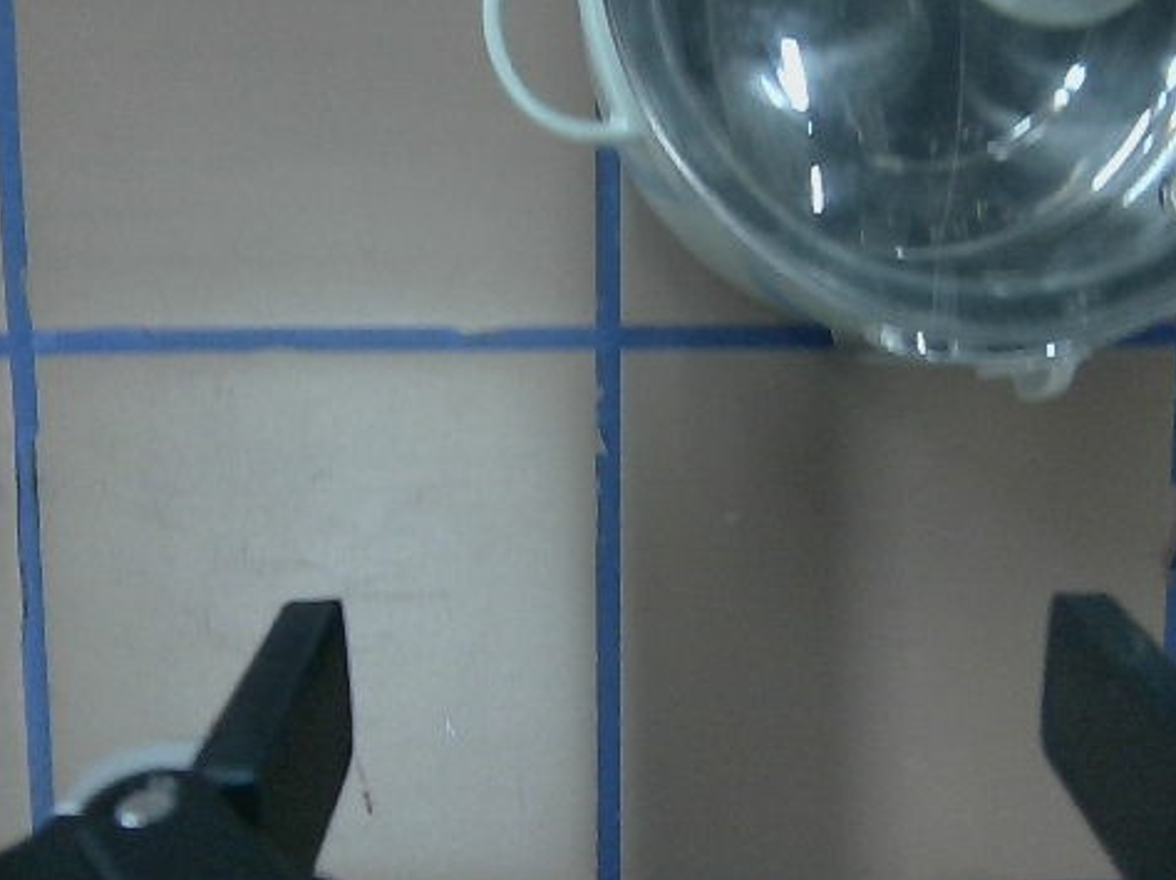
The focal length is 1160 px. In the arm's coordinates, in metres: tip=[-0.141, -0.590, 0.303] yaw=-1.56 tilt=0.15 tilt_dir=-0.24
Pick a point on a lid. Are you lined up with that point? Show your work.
Lid: at (1001, 107)
Going straight down, the gripper lands at: (628, 395)
Gap right in the image ≈ 0.130 m
Gap up in the image ≈ 0.106 m
Image right, in the arm's axes = (cos(yaw), sin(yaw)) = (cos(-1.56), sin(-1.56)) = (0.011, -1.000)
Image up, in the arm's axes = (-sin(yaw), cos(yaw)) = (1.000, 0.011)
Move = gap right × image right + gap up × image up = 0.130 × (0.011, -1.000) + 0.106 × (1.000, 0.011) = (0.107, -0.129) m
Target = tip + move = (-0.141, -0.590) + (0.107, -0.129) = (-0.034, -0.719) m
Distance to move = √(0.107² + (-0.129)²) = 0.168 m
Lined up (within 0.02 m)? 0.168 ≥ 0.02, so no
